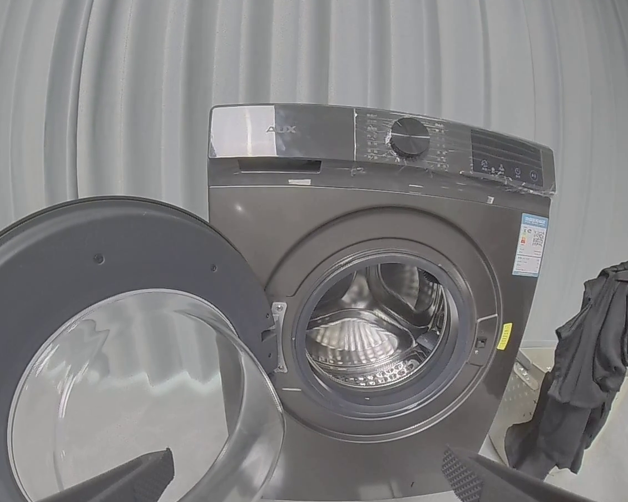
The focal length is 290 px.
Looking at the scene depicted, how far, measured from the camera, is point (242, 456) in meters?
0.312

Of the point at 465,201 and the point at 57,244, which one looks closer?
the point at 57,244

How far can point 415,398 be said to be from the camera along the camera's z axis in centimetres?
50.2

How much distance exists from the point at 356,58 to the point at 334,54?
8.6cm

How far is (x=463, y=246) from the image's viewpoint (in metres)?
0.464

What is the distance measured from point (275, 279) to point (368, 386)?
32.8cm

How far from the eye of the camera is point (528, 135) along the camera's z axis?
3.129 ft

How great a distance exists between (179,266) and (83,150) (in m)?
0.952

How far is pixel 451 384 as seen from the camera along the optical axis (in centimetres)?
50.2

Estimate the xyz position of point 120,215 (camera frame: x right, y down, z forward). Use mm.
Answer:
(-164, -36, 221)

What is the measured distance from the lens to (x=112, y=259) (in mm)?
214

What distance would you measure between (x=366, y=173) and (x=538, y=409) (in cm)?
70.8

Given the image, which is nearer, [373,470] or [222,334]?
[222,334]

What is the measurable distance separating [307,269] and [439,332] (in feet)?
1.033

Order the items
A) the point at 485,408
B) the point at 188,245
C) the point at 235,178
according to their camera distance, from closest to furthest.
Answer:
the point at 188,245
the point at 235,178
the point at 485,408

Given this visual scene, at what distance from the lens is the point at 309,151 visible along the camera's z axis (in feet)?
1.367

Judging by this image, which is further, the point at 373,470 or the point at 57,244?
the point at 373,470

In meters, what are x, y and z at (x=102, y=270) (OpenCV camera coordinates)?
(-0.176, 0.010, 0.207)

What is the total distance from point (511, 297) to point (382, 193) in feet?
1.030

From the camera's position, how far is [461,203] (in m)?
0.444

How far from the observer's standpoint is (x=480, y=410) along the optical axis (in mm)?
511

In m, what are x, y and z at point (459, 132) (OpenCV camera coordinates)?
(0.231, -0.197, 0.432)

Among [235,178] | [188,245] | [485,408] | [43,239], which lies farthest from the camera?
[485,408]
